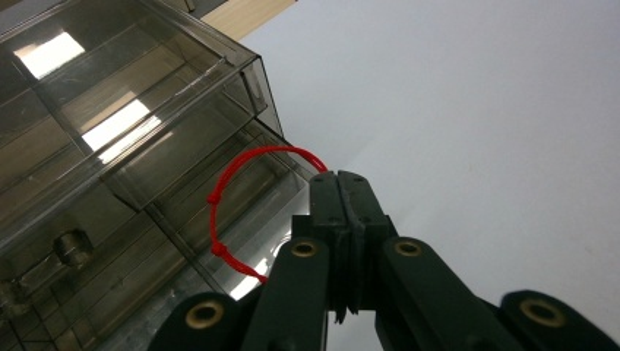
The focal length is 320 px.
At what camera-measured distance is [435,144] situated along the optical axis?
0.773 ft

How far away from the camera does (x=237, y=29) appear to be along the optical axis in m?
0.35

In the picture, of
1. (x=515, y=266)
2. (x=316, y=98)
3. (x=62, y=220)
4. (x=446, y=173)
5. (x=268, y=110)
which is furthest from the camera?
(x=316, y=98)

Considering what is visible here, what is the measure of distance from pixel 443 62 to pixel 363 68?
0.07 m

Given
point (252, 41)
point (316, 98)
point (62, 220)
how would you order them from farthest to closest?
1. point (252, 41)
2. point (316, 98)
3. point (62, 220)

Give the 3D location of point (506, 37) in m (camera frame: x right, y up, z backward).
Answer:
(0.179, 0.126, -0.287)

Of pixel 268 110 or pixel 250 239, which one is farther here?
pixel 250 239

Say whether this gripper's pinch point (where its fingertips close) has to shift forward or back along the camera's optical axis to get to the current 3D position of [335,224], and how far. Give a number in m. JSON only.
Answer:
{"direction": "back", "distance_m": 0.032}

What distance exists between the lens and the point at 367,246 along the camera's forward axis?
8.1 cm

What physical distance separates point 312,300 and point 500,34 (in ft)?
1.08

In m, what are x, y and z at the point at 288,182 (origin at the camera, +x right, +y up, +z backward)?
(-0.015, -0.004, -0.226)

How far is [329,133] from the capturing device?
0.25m

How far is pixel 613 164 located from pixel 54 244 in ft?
1.05

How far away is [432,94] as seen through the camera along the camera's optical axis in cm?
26.0

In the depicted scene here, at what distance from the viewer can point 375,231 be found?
0.08 m

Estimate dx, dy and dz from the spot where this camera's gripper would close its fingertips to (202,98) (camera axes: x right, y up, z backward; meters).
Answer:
(-0.054, 0.039, -0.016)

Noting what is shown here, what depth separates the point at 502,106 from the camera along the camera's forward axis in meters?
0.25

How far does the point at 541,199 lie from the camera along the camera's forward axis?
20.7 cm

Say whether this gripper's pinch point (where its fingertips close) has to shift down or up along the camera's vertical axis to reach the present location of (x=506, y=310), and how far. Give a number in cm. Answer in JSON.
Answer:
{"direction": "down", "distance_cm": 1.7}

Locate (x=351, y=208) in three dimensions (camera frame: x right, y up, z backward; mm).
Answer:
(11, -9, -88)

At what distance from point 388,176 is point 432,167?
0.03m

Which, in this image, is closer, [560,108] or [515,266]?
[515,266]

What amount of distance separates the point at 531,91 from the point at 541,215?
11.1cm

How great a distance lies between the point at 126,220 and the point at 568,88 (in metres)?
0.32

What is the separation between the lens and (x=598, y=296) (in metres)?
0.18

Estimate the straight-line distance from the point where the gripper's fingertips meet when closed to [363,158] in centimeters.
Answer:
12.7
